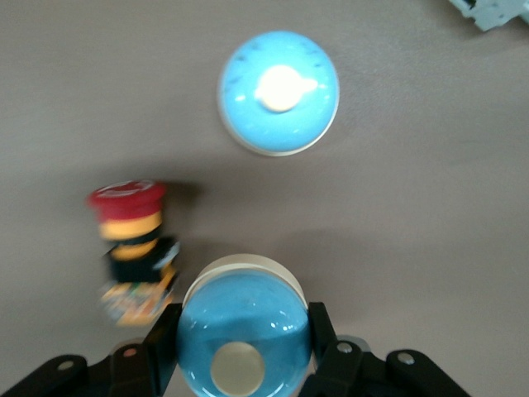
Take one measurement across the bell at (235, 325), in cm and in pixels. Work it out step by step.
Physical span ≈ 5.3 cm
Edge pixels: (178, 325), (309, 325)
Apparent span = 309 - 178 = 131 px
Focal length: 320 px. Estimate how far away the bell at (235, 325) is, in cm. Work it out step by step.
Depth = focal length * physical span / apparent span = 320 * 5.3 / 131 = 12.9 cm
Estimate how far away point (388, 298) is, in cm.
20.4
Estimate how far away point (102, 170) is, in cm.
19.1
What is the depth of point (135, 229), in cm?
16.8
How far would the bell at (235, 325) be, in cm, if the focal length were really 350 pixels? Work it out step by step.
Depth = focal length * physical span / apparent span = 350 * 5.3 / 131 = 14.2 cm
